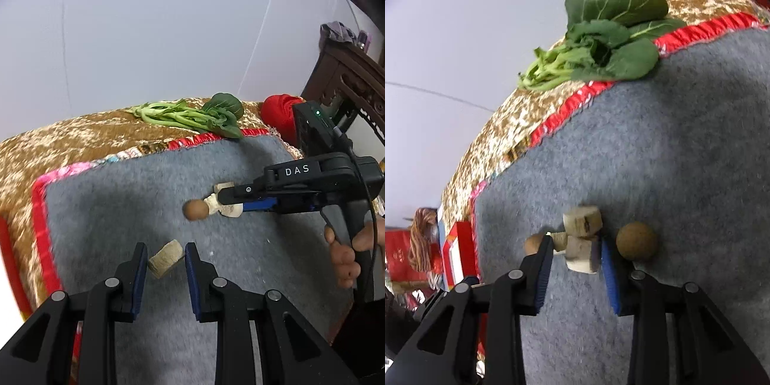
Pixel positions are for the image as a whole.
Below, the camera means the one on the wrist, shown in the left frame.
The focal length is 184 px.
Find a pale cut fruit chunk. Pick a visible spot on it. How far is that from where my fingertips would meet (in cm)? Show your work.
Where the fingertips would meet: pixel (165, 248), depth ≈ 13.1 cm
Pale cut fruit chunk: pixel (166, 260), depth ≈ 11.4 cm
Ahead = object depth - fingertip depth = 11.4 - 13.1 = -1.7 cm
Right of the fingertips ≈ 0.0 cm
Down from the fingertips ≈ 0.4 cm
Distance = √(ahead² + right² + down²) = √((-1.7)² + 0.0² + 0.4²) = 1.7 cm
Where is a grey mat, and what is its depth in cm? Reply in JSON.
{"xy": [114, 201], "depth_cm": 18.3}
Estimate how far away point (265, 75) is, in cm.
35.9
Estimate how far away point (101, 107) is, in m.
0.274
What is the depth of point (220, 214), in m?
0.207
